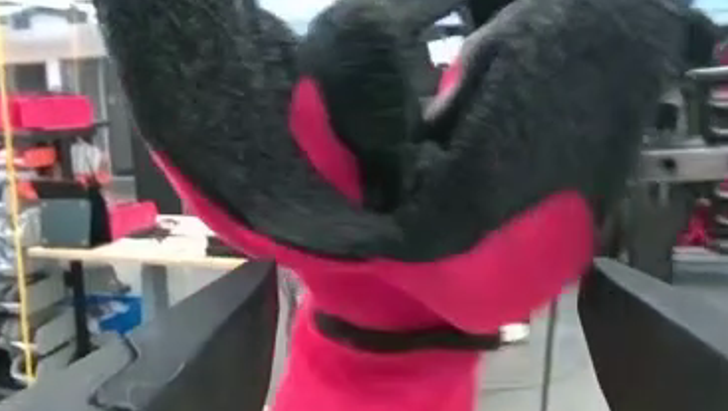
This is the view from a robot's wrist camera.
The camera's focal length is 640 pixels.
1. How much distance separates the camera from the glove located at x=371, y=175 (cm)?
13.9 centimeters
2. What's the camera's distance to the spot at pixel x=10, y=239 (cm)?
274.7 centimeters
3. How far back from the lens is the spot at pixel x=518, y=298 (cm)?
12.3 centimeters
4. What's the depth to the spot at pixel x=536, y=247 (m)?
0.118 meters
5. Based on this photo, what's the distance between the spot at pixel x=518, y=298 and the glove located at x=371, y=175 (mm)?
40 millimeters
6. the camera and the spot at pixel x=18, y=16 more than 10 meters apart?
no
